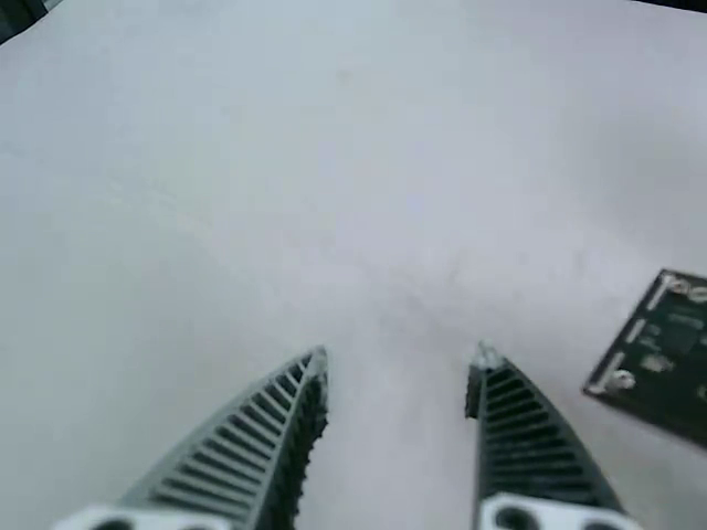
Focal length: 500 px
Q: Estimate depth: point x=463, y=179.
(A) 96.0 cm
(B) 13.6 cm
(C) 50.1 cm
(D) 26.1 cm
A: D
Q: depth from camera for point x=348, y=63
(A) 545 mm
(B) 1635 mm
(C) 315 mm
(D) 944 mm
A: C
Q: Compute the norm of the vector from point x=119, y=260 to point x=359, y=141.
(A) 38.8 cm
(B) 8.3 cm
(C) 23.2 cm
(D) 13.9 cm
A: D
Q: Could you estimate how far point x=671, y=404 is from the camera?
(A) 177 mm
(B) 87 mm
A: B
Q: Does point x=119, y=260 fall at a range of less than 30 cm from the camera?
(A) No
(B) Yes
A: B
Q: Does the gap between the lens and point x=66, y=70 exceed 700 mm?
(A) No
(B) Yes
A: A
